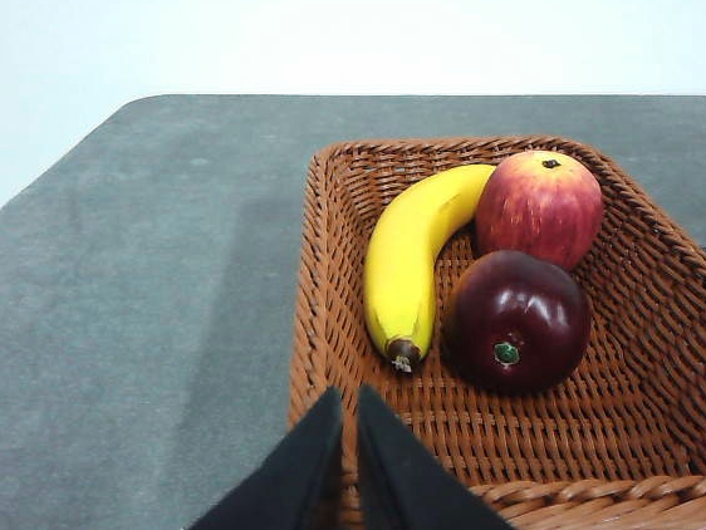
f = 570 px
the point at (543,343) depth from viewpoint: 9.4 inches.
closer to viewer the point at (407,92) vs the point at (668,263): The point at (668,263).
camera-to-point at (59,67) distance: 26.9 inches.
the point at (650,132) ↔ the point at (172,510) distance: 22.5 inches.
lens-to-point at (172,510) distance: 9.0 inches.
the point at (668,263) to the point at (407,92) straight line: 18.8 inches.
the point at (543,343)–the point at (82,151) distance: 18.9 inches.
the point at (82,151) depth value: 21.6 inches.
